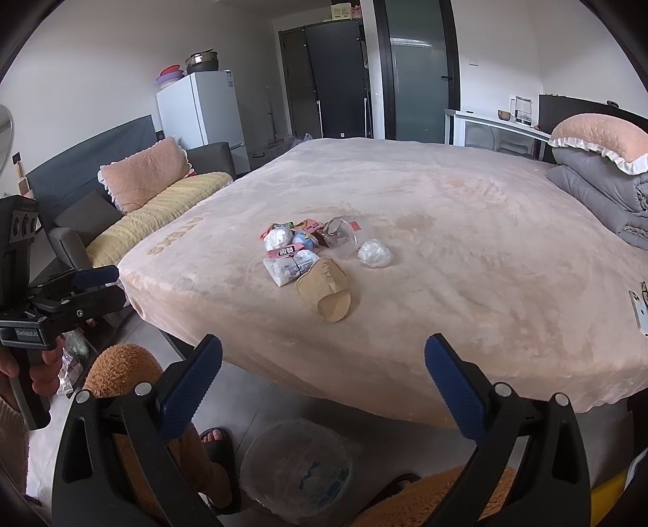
**If you stretched a string from the paper bag near (324,294) straight to the sofa near (162,198), how long would it be, in cm?**
149.3cm

**Tell me: the paper bag near (324,294) or the sofa near (162,198), which is nearer the camera?**
the paper bag

**Estimate depth: the surface at (322,284). (Unit: cm)**
31.9cm

**Check whether the distance from the camera to the surface at (173,387) is below 4cm.**
no

**What depth does the camera see the surface at (420,307) at, in cm?**
32.2cm

**Which would the camera see as farther away: the surface at (524,185) or the surface at (217,294)?**
the surface at (524,185)

**Please tell me the depth of the surface at (131,132) as seen from the camera. (Unit: cm)**
127.6cm

